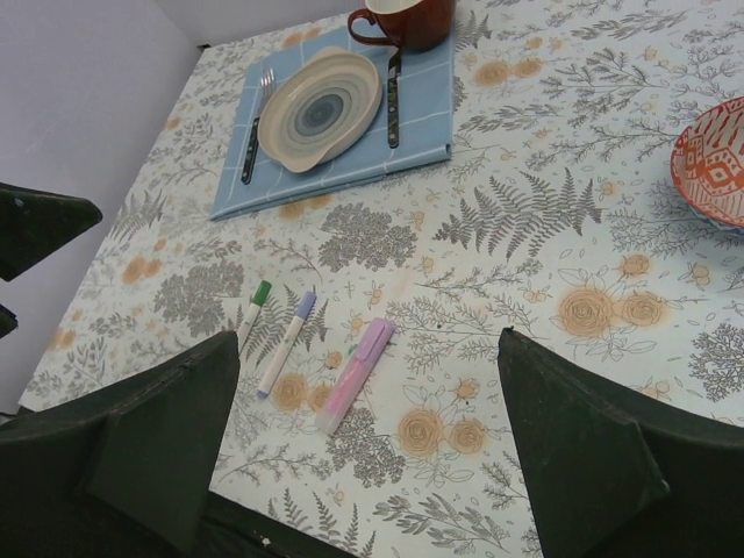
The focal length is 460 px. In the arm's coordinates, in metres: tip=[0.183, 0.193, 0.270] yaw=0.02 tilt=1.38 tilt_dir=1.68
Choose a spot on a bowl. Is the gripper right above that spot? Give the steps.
Bowl: at (712, 163)
Where the gripper would land: (514, 449)
Error right in the picture ≈ 0.187 m
Error up in the picture ≈ 0.201 m
Picture right, in the arm's axes = (cos(yaw), sin(yaw)) = (cos(0.02), sin(0.02)) = (1.000, 0.020)
Picture up, in the arm's axes = (-sin(yaw), cos(yaw)) = (-0.020, 1.000)
Move = error right × picture right + error up × picture up = 0.187 × (1.000, 0.020) + 0.201 × (-0.020, 1.000) = (0.183, 0.205) m
Target = tip + move = (0.183, 0.193) + (0.183, 0.205) = (0.366, 0.398) m
Length of the move = √(0.183² + 0.205²) = 0.275 m
Lined up (within 0.02 m)? 0.275 ≥ 0.02, so no
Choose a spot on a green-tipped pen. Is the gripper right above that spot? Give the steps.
Green-tipped pen: at (252, 312)
Where the gripper would land: (514, 449)
Error right in the picture ≈ -0.270 m
Error up in the picture ≈ 0.165 m
Picture right, in the arm's axes = (cos(yaw), sin(yaw)) = (cos(0.02), sin(0.02)) = (1.000, 0.020)
Picture up, in the arm's axes = (-sin(yaw), cos(yaw)) = (-0.020, 1.000)
Move = error right × picture right + error up × picture up = -0.270 × (1.000, 0.020) + 0.165 × (-0.020, 1.000) = (-0.273, 0.160) m
Target = tip + move = (0.183, 0.193) + (-0.273, 0.160) = (-0.090, 0.353) m
Length of the move = √((-0.273)² + 0.160²) = 0.316 m
Lined up (within 0.02 m)? 0.316 ≥ 0.02, so no
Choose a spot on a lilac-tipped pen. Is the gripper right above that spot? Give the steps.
Lilac-tipped pen: at (285, 344)
Where the gripper would land: (514, 449)
Error right in the picture ≈ -0.219 m
Error up in the picture ≈ 0.117 m
Picture right, in the arm's axes = (cos(yaw), sin(yaw)) = (cos(0.02), sin(0.02)) = (1.000, 0.020)
Picture up, in the arm's axes = (-sin(yaw), cos(yaw)) = (-0.020, 1.000)
Move = error right × picture right + error up × picture up = -0.219 × (1.000, 0.020) + 0.117 × (-0.020, 1.000) = (-0.221, 0.113) m
Target = tip + move = (0.183, 0.193) + (-0.221, 0.113) = (-0.038, 0.306) m
Length of the move = √((-0.221)² + 0.113²) = 0.248 m
Lined up (within 0.02 m)? 0.248 ≥ 0.02, so no
